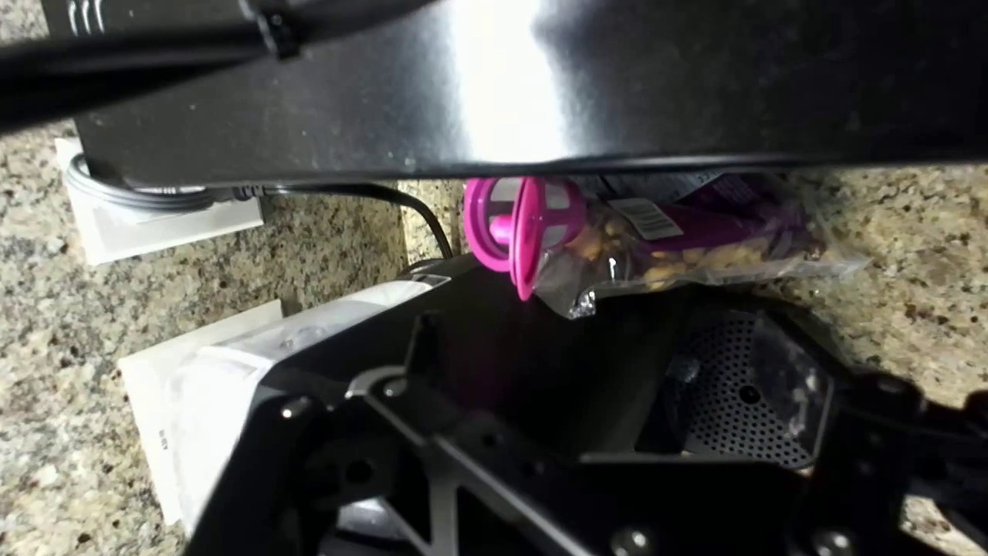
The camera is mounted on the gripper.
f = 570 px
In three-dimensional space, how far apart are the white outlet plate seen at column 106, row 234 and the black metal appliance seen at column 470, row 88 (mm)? 287
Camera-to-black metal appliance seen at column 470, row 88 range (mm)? 136
